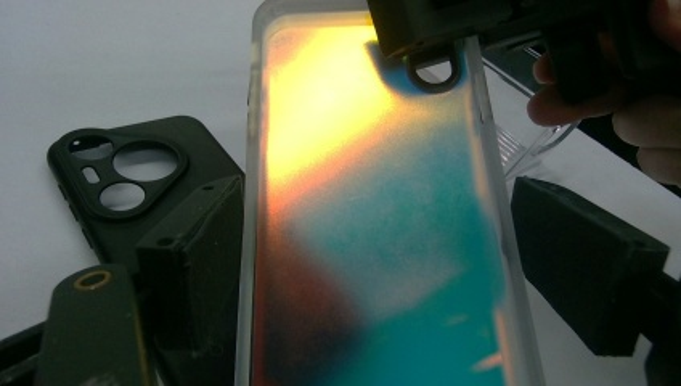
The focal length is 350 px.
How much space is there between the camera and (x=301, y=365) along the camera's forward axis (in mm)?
78

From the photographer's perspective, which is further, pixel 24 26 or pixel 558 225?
pixel 24 26

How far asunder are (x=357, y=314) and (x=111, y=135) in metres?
0.17

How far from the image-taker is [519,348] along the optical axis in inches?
3.10

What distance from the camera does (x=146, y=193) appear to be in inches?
6.30

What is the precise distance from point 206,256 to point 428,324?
5.2 cm

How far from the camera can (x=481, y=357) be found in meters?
0.08

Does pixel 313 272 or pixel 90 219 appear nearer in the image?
pixel 313 272

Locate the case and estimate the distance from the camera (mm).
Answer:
(378, 224), 88 mm

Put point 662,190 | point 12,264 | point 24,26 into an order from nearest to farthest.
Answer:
point 12,264 → point 24,26 → point 662,190

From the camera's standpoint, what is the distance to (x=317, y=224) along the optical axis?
0.289ft

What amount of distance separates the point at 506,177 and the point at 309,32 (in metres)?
0.23

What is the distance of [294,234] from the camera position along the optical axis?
8.7 cm

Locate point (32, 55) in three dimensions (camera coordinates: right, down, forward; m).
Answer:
(-0.194, -0.087, 0.219)

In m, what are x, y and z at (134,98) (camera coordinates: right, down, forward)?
(-0.131, -0.060, 0.219)

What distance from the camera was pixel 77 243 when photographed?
147 millimetres

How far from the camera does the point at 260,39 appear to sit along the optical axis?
0.347 ft

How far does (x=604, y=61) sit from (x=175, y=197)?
7.48 inches
